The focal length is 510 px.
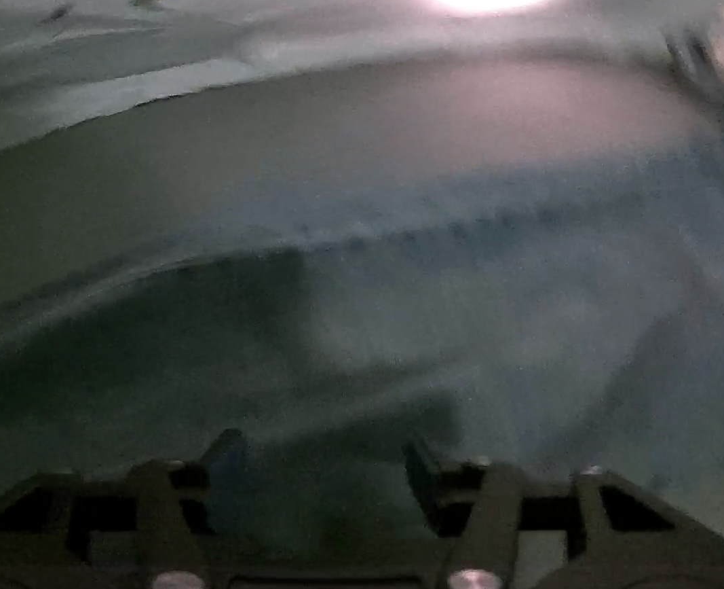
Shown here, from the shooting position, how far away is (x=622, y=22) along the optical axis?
0.616 meters

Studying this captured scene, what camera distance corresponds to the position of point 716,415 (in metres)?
0.213

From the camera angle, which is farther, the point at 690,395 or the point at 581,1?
the point at 581,1

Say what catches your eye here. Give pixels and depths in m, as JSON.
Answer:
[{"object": "pale shirt", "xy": [49, 13], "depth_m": 0.426}]

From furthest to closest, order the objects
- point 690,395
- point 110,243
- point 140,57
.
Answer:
1. point 140,57
2. point 110,243
3. point 690,395

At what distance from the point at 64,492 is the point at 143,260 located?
22.7cm

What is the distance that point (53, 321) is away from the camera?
253 mm

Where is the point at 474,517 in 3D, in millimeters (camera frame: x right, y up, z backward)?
(18, -35, -74)

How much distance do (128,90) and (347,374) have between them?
0.495m

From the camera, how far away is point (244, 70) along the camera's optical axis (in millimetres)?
565

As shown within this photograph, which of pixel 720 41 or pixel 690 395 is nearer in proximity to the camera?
pixel 690 395

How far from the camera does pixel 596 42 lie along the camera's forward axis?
63.1cm

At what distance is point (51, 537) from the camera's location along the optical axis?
0.192 ft

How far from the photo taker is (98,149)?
52.1cm

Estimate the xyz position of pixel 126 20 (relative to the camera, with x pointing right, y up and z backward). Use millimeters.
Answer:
(-257, 312, -466)

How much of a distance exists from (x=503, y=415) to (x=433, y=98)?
39.4cm

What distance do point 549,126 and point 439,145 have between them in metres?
0.125

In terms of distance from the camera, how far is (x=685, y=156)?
1.152 feet
